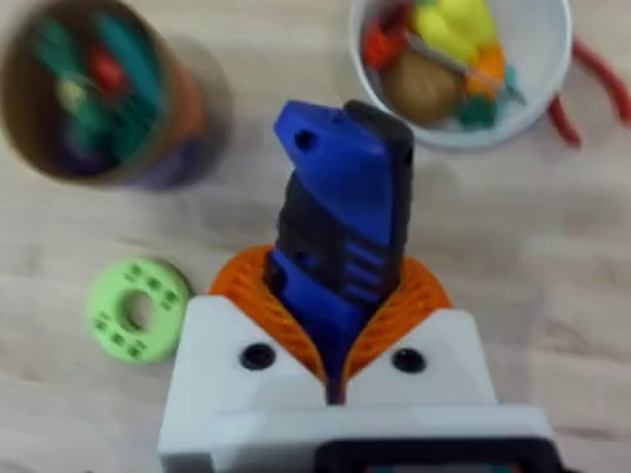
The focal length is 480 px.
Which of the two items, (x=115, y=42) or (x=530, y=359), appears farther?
(x=530, y=359)

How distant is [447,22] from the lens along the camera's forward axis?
35.4 cm

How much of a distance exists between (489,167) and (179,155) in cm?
25.6

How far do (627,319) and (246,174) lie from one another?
0.341 metres

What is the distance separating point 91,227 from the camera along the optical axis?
0.448 meters

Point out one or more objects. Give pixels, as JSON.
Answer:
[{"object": "screwdriver", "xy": [341, 243]}]

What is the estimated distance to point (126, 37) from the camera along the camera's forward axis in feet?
1.161

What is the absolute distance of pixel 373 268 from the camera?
0.153 metres

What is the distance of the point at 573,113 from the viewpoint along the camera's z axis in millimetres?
397

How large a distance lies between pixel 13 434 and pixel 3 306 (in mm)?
118

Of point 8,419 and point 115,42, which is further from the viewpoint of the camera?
point 8,419

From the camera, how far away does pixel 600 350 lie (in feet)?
1.276

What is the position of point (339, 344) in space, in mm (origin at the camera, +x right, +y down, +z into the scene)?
(8, 36, 162)

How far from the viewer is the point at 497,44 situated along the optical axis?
1.194 ft

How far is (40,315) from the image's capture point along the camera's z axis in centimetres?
45.1

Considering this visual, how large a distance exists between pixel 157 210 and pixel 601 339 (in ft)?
1.296

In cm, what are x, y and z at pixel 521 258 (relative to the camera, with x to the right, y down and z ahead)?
(17.2, 1.8, 39.9)
